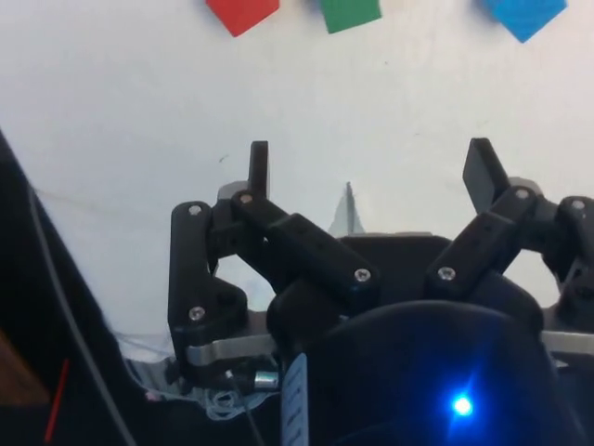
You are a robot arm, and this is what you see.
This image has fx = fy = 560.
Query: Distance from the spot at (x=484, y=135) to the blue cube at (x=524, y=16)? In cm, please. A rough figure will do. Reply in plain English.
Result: roughly 17 cm
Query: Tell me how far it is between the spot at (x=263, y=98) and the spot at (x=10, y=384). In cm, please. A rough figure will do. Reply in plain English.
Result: Around 79 cm, point to point.
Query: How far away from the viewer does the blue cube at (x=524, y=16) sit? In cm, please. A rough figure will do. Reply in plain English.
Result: About 50 cm from the camera.
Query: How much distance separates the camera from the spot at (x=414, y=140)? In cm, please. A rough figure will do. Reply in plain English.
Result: 66 cm from the camera.
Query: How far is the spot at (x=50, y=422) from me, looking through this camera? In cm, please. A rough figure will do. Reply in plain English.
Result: 110 cm, roughly.
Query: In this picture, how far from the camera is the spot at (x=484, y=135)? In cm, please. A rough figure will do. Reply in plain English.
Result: Looks like 65 cm.
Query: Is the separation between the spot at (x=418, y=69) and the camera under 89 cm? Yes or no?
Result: Yes.
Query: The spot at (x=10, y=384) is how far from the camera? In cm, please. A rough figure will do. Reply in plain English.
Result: Roughly 105 cm.
